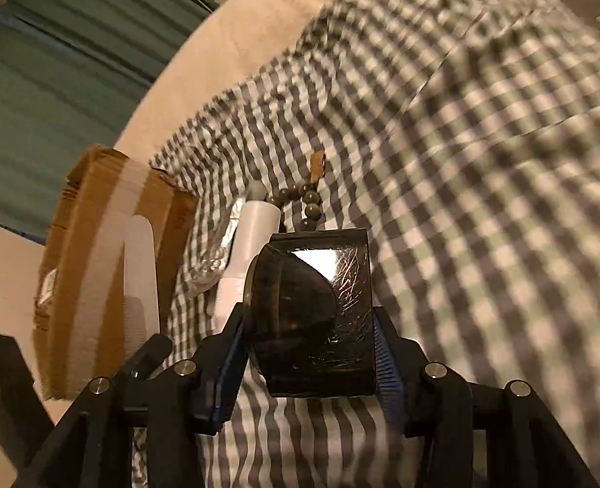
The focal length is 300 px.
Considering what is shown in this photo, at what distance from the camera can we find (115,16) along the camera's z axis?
55.47 inches

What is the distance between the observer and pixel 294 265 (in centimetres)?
11.3

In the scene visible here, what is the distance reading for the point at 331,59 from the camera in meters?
0.24

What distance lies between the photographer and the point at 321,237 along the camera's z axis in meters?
0.12

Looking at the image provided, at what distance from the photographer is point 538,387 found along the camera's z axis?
0.236 ft

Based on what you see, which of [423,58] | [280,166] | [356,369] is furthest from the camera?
[280,166]

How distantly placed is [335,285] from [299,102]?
0.21 m

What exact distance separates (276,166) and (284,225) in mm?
61

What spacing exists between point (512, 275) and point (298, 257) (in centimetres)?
9.1

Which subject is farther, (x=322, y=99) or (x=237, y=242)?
(x=322, y=99)

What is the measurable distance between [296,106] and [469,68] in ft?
0.53

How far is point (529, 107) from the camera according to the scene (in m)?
0.11

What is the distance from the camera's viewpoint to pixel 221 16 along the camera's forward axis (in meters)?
0.40

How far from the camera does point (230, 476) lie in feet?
0.57

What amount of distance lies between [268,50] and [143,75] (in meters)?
2.32

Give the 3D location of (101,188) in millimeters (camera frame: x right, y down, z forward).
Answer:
(-198, -53, 247)

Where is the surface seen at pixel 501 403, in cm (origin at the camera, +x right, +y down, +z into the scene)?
(5.5, 4.5, 6.0)

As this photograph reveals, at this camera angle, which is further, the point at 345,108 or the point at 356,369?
the point at 345,108

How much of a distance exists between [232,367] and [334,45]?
0.908ft

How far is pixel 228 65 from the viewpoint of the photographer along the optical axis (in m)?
0.35

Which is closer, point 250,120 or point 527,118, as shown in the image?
point 527,118

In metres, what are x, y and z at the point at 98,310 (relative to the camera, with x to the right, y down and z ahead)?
(-0.201, 0.068, 0.243)

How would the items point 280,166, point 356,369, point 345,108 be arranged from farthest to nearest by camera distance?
point 280,166 > point 345,108 > point 356,369
